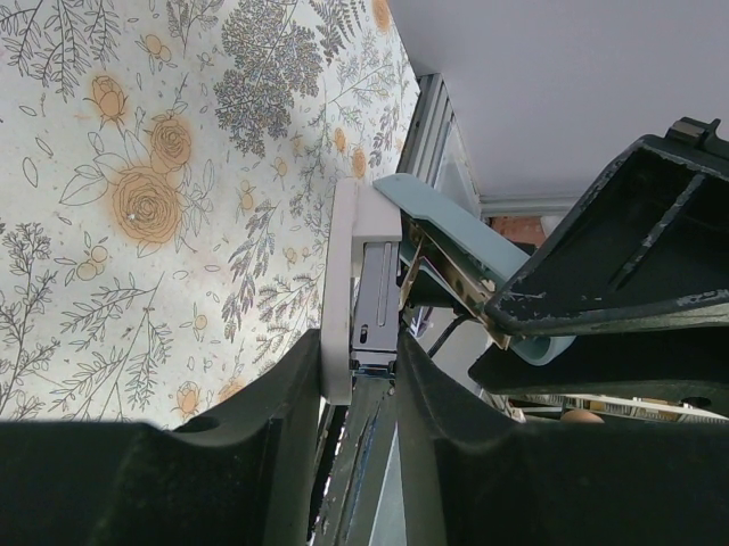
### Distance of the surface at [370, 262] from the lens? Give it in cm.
roughly 16.6 cm

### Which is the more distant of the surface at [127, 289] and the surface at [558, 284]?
the surface at [127, 289]

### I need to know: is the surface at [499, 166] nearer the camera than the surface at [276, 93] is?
no

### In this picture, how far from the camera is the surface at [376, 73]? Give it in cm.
roughly 47.1 cm

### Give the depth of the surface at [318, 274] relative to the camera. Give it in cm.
roughly 38.8 cm

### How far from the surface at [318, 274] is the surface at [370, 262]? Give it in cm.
roughly 22.6 cm

